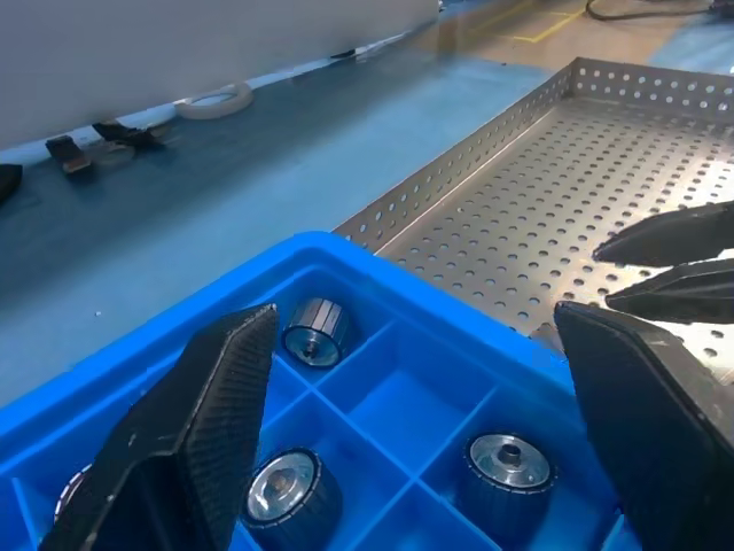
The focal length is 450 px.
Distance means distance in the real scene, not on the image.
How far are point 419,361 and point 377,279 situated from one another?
43 millimetres

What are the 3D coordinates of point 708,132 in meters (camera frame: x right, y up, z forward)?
(0.310, 0.133, 0.405)

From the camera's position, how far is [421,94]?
0.53 meters

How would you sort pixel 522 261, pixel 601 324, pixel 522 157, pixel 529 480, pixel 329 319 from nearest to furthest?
pixel 601 324 < pixel 529 480 < pixel 329 319 < pixel 522 261 < pixel 522 157

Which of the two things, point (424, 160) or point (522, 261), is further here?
point (424, 160)

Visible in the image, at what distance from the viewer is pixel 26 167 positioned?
48.1 centimetres

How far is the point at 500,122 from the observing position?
0.39 metres

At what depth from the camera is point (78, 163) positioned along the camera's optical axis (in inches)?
17.42

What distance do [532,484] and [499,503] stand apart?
1.3 cm

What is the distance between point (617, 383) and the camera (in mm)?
77

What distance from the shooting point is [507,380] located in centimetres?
17.7

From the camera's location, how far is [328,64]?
2.119 ft

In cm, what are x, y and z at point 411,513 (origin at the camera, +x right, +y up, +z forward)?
(1.6, -8.5, 16.2)

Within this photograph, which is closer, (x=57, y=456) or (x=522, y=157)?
(x=57, y=456)

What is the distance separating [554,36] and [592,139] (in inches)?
13.06

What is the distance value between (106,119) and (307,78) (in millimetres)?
259

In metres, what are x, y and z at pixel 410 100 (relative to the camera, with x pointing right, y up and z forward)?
(0.049, 0.206, 0.518)

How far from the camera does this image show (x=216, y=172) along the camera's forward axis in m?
0.43

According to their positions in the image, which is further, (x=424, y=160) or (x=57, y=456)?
(x=424, y=160)

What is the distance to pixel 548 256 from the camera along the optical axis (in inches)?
11.65

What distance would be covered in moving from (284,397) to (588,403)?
147 mm

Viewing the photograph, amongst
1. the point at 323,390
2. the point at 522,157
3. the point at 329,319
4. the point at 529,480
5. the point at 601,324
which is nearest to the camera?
the point at 601,324

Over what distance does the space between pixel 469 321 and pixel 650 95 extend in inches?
16.27
